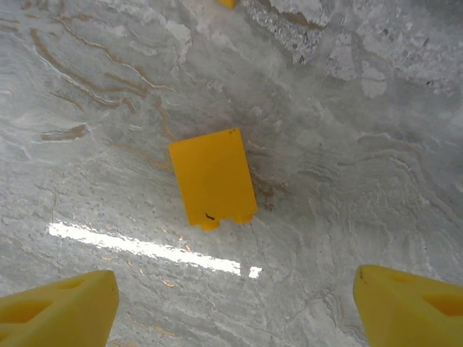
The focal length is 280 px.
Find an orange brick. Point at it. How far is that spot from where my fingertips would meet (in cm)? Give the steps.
Where the fingertips would meet: pixel (235, 280), depth ≈ 9.3 cm
Orange brick: pixel (212, 177), depth ≈ 12.3 cm
Ahead = object depth − fingertip depth = 12.3 − 9.3 = 3.0 cm
Right of the fingertips ≈ -1.0 cm
Down from the fingertips ≈ -3.4 cm
Straight-line distance = √(ahead² + right² + down²) = √(3.0² + (-1.0)² + (-3.4)²) = 4.6 cm
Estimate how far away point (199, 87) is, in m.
0.132
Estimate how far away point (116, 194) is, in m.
0.142
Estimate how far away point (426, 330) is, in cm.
6.1
